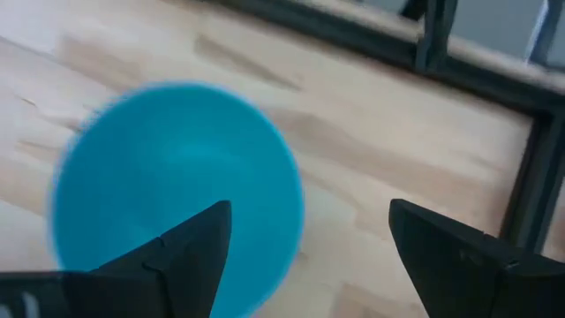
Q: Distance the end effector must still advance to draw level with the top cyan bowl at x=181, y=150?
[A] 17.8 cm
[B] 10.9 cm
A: [B]
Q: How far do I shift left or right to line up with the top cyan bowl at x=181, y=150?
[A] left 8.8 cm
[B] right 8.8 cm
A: [A]
